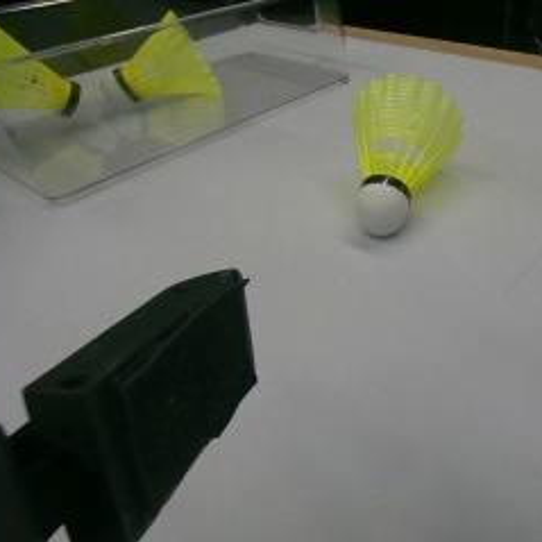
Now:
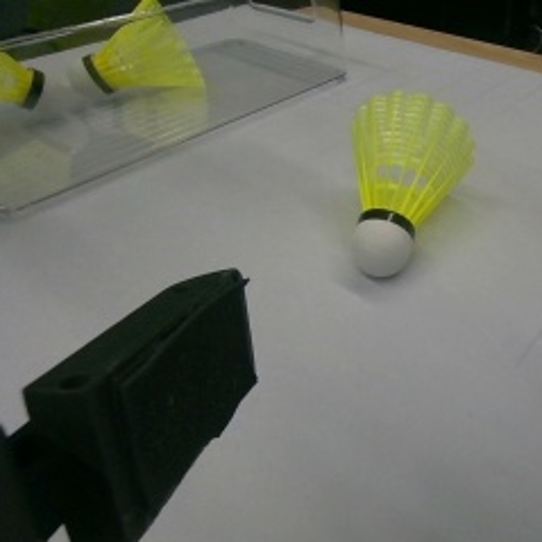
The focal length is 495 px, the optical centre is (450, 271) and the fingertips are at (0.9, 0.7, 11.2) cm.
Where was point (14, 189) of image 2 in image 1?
[59, 181]
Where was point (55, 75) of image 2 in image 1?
[89, 87]
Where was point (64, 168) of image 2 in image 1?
[99, 165]
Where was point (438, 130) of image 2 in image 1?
[429, 106]
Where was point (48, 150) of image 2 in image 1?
[84, 151]
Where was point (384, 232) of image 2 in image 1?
[383, 195]
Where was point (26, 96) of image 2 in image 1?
[64, 105]
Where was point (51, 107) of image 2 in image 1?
[85, 115]
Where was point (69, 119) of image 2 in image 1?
[101, 124]
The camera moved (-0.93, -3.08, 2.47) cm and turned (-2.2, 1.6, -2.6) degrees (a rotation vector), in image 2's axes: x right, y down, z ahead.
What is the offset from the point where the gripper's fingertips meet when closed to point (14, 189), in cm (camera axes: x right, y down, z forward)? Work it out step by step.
Same point in image 1: (59, 181)
Lens distortion: small
With the camera's turn undone = (59, 181) rotated by (2.2, -1.6, 2.6) degrees = (38, 140)
Parallax in y = 140 − 189 = -49 px
Pixels from centre = 140 − 271 = -131 px
Depth = (focal length × move down − pixels from centre × move ahead) / parallax = (495 × (-3.08) − (-131) × 2.47) / (-49) = (-1524.6 − (-323.57)) / (-49) = -1201.03 / (-49) = 24.5 cm
Right of the camera ≈ -21.8 cm
Down from the camera ≈ -4.1 cm
Offset = (right, down, depth) − fingertips = (-21.8, -4.1, 24.5) − (0.9, 0.7, 11.2) = (-22.7, -4.8, 13.3) cm
Would the fingertips close on that exact spot? no
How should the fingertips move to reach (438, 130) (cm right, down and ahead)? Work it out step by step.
Same point in image 1: (429, 106)
Lens distortion: small
With the camera's turn undone = (429, 106) rotated by (2.2, -1.6, 2.6) degrees = (423, 83)
Parallax in y = 83 − 130 = -47 px
Pixels from centre = 83 − 271 = -188 px
Depth = (focal length × move down − pixels from centre × move ahead) / parallax = (495 × (-3.08) − (-188) × 2.47) / (-47) = (-1524.6 − (-464.36)) / (-47) = -1060.24 / (-47) = 22.6 cm
Right of the camera = (x − centre x) × depth / focal length = (438 − 450) × 22.6 / 495 = -0.5 cm
Down from the camera = (y − centre y) × depth / focal length = (130 − 271) × 22.6 / 495 = -6.4 cm
Offset = (right, down, depth) − fingertips = (-0.5, -6.4, 22.6) − (0.9, 0.7, 11.2) = (-1.4, -7.1, 11.4) cm
Would the fingertips close on that exact spot? no
